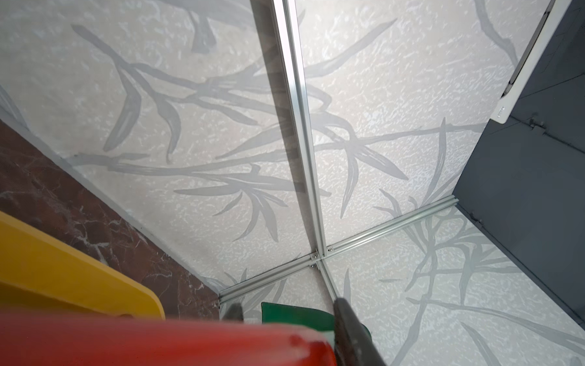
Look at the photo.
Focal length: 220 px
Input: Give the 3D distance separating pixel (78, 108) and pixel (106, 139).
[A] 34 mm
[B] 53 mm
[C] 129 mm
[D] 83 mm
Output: B
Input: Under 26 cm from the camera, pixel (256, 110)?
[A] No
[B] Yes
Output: A
